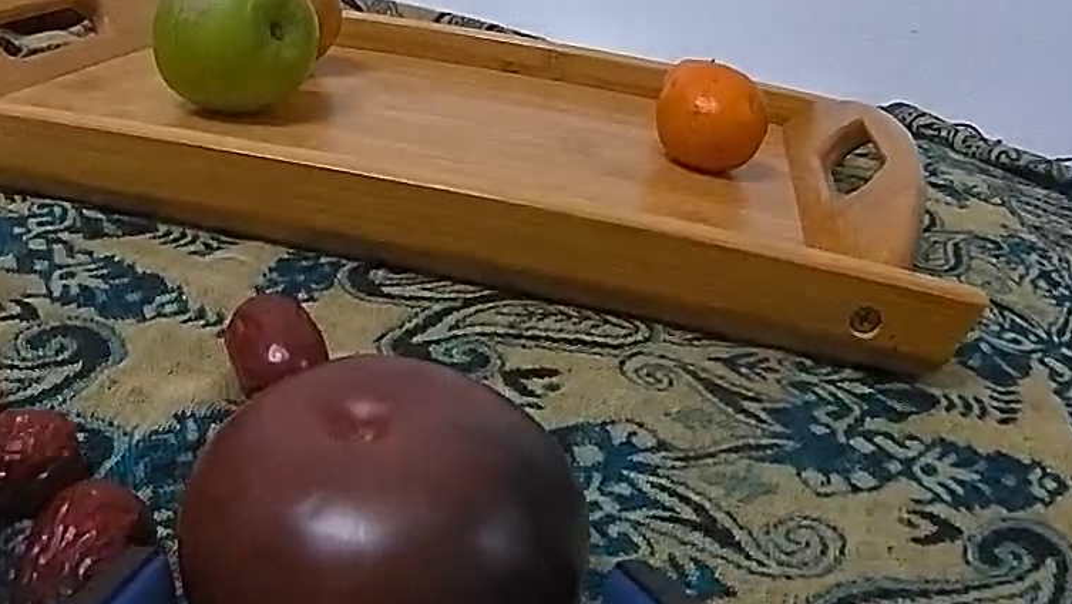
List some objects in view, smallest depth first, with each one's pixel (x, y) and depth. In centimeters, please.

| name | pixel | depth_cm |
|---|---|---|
| dried red date | [268, 339] | 22.7 |
| orange tangerine | [711, 117] | 36.6 |

